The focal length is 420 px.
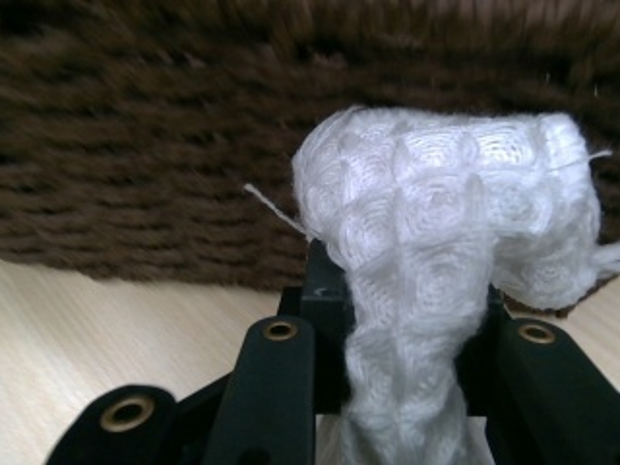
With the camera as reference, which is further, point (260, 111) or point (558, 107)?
point (260, 111)

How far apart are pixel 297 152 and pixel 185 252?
0.068m

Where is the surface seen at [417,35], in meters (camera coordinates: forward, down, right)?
(0.067, -0.032, 0.018)

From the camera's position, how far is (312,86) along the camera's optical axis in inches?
3.20

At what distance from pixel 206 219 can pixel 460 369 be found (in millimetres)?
85

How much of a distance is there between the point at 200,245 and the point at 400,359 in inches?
3.55

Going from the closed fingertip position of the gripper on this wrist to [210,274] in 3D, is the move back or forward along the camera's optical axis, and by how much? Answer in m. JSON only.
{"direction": "forward", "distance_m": 0.046}

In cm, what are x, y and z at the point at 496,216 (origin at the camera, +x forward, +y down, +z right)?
(6.3, -0.3, 2.9)

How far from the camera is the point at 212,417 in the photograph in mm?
66

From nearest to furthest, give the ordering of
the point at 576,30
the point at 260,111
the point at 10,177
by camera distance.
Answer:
the point at 576,30
the point at 260,111
the point at 10,177

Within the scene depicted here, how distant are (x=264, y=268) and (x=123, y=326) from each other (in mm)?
61

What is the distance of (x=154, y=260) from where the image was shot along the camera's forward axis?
0.504ft

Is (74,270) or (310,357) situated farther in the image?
(74,270)

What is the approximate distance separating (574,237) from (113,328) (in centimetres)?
15.7

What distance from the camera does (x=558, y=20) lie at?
0.203ft

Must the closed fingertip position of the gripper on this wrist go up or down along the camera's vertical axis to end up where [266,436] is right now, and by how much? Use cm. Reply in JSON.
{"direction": "down", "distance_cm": 1.7}

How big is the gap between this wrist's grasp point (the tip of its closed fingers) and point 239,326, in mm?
76

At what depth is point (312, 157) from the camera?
0.244ft

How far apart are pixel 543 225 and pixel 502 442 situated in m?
0.035

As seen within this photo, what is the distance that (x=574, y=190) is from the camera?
6.3 centimetres

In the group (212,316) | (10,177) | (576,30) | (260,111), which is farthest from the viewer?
(212,316)

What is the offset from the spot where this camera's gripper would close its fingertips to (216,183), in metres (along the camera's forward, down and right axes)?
(0.002, -0.020, -0.042)

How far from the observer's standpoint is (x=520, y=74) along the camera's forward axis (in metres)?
0.072

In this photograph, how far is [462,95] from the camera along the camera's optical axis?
0.217 feet

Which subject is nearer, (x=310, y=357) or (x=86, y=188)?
(x=310, y=357)

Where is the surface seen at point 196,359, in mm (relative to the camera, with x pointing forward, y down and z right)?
(159, 47, -42)

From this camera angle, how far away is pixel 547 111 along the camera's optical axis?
2.62 inches
